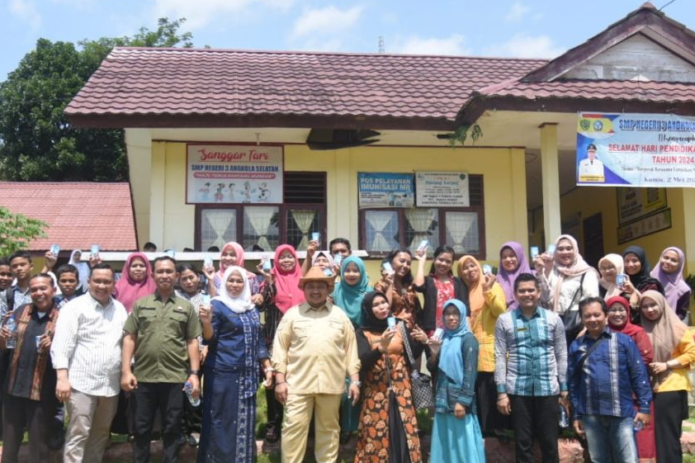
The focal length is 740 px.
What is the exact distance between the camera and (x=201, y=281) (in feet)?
23.0

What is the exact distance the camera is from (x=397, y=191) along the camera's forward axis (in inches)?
413

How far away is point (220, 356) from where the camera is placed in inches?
220

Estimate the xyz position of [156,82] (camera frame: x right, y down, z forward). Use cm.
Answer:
(-270, -211, 1039)

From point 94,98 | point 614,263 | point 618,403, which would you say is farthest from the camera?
point 94,98

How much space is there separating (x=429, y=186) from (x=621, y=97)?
107 inches

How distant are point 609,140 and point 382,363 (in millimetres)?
5598

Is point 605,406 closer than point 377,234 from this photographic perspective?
Yes

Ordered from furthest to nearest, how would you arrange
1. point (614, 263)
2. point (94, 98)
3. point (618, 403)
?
point (94, 98), point (614, 263), point (618, 403)

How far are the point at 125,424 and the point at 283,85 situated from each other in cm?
615

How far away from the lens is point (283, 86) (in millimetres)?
10761

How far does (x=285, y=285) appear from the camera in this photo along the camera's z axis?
20.8 feet

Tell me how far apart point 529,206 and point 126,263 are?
10.5 metres

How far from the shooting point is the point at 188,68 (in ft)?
37.6

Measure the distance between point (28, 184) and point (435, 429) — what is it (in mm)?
16863

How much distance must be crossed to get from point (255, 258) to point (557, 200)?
419 cm

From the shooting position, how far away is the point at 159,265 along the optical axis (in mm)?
5464

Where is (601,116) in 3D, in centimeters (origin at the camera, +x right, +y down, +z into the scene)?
(328, -148, 978)

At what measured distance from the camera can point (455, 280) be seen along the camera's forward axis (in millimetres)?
6398

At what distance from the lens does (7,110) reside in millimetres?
25303

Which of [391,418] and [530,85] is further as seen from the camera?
[530,85]

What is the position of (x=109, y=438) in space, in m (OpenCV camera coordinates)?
(-1.85, 1.61, 5.68)
